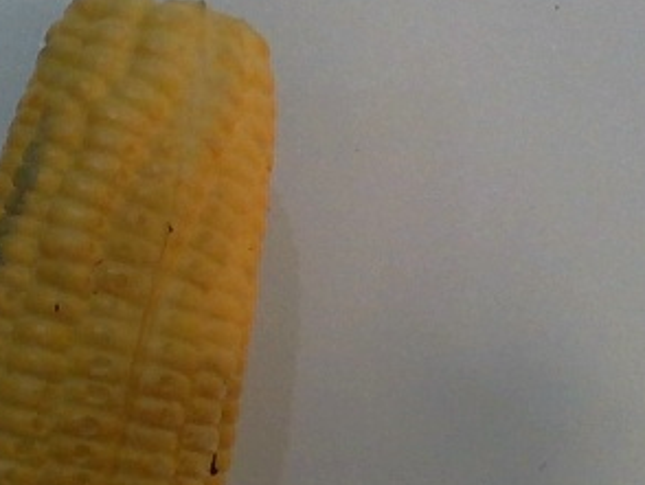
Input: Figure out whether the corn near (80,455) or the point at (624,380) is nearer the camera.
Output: the corn near (80,455)
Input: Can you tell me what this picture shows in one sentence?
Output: An ear of yellow corn with a few small dark specks lies on a plain, pale surface, partly cut off by the edge of the photo.
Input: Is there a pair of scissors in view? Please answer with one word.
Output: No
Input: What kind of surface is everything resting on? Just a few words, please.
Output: A plain, pale grayish-white surface
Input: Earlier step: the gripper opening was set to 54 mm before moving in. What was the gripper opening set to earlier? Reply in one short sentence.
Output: The gripper opening was set to 54 mm.
